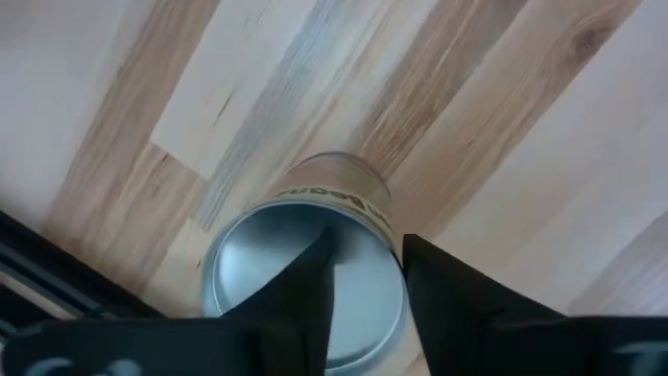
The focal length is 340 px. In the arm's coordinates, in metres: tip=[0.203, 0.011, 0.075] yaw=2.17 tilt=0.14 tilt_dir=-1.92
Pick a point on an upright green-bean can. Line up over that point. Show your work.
Upright green-bean can: pixel (358, 282)
Spot straight below the gripper: (368, 250)
Error right in the image ≈ -0.004 m
Error up in the image ≈ -0.007 m
Image right, in the arm's axes = (cos(yaw), sin(yaw)) = (cos(2.17), sin(2.17)) = (-0.564, 0.826)
Image up, in the arm's axes = (-sin(yaw), cos(yaw)) = (-0.826, -0.564)
Move = error right × image right + error up × image up = -0.004 × (-0.564, 0.826) + (-0.007) × (-0.826, -0.564) = (0.008, 0.001) m
Target = tip + move = (0.203, 0.011) + (0.008, 0.001) = (0.211, 0.012) m
Distance to move = √(0.008² + 0.001²) = 0.008 m
Lined up already (within 0.02 m)? 0.008 < 0.02, so yes
